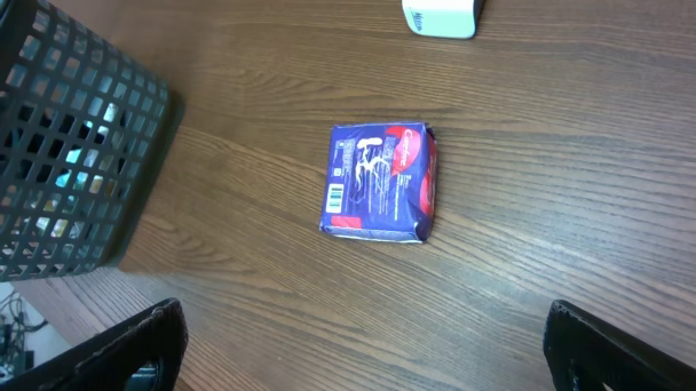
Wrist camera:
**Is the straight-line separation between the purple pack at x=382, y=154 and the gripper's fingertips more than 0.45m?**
no

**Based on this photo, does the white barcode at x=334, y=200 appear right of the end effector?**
no

